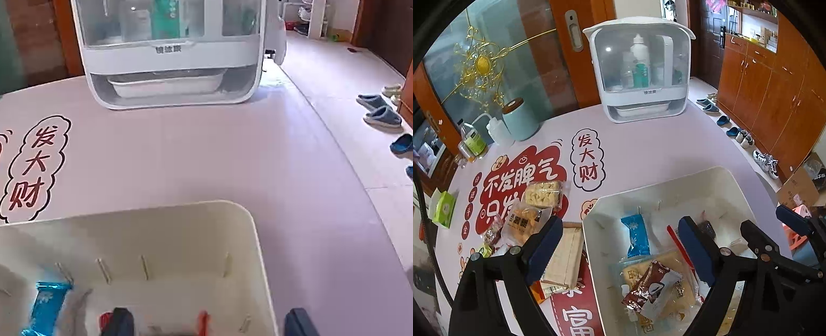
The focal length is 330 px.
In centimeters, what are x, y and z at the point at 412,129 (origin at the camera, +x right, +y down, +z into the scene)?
(124.9, -29.3, 172.2)

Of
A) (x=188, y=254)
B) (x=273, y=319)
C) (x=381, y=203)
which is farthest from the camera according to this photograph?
(x=381, y=203)

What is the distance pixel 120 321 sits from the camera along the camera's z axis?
3.84 inches

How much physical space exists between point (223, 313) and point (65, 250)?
13.9 cm

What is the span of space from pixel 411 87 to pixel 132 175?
193.6 cm

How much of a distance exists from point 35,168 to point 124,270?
22.6cm

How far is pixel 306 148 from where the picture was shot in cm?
40.8

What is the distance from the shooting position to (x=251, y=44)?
0.407 m

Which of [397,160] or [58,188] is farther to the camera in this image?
[397,160]

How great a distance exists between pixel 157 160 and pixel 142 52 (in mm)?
142

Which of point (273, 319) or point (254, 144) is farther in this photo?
point (254, 144)

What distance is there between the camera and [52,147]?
0.423 metres

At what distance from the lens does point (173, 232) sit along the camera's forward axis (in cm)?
24.1

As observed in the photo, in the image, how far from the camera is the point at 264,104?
0.483 meters

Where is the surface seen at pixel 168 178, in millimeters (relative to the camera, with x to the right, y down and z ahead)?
(-43, 12, 371)

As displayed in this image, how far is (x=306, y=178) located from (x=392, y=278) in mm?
150

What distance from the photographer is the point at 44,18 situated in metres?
0.531

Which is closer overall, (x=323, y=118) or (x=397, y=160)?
(x=397, y=160)

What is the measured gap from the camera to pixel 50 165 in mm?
397

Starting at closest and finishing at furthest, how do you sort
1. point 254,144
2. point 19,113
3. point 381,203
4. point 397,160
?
point 254,144
point 19,113
point 381,203
point 397,160

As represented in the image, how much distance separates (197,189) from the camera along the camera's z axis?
358 mm

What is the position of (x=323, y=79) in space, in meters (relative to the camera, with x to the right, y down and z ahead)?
(0.797, -0.636, 2.123)

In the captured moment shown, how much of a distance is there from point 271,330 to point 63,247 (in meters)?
0.169
